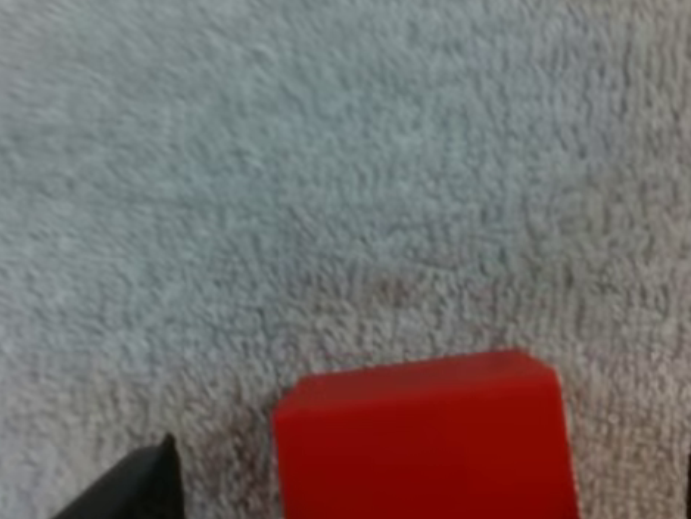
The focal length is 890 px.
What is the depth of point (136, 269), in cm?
16.0
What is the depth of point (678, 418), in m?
0.161
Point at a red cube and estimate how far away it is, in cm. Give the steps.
Pixel: (426, 471)
Endpoints: (284, 499), (570, 465)
Span in pixels = sqrt((570 - 284)^2 + (499 - 465)^2) = 288 px
Actual span ≈ 3.8 cm
Distance from the camera = focal length * actual span / span in pixels = 890 * 3.8 / 288 = 11.7 cm
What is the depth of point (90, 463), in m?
0.159
